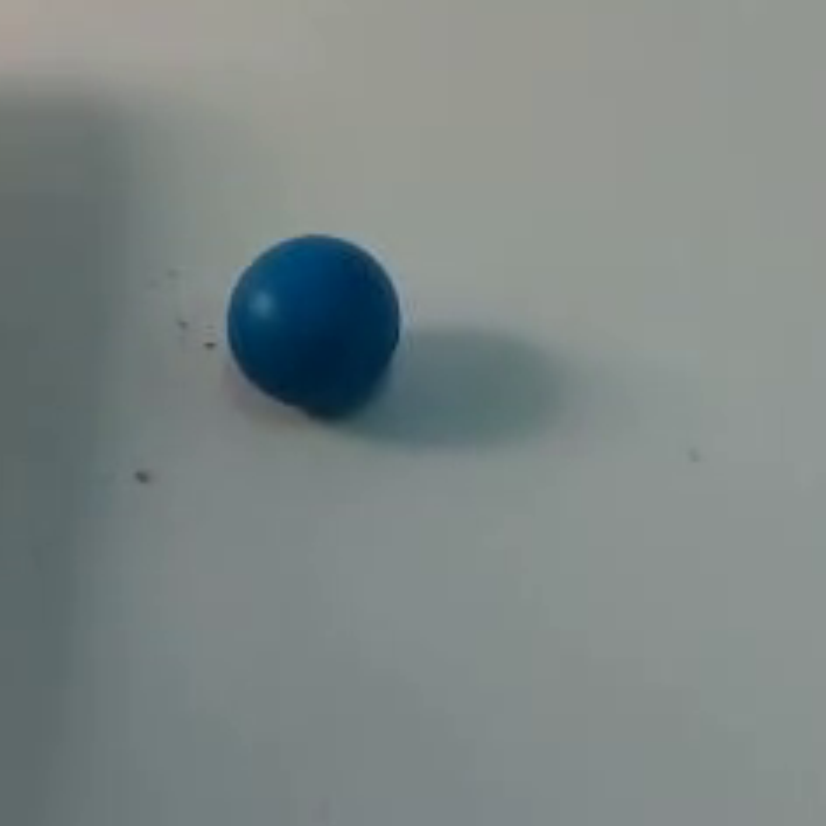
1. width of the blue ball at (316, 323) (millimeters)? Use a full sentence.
The width of the blue ball at (316, 323) is 40 mm.
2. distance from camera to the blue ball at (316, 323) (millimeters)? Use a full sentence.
The camera is separated from the blue ball at (316, 323) by 498 mm.
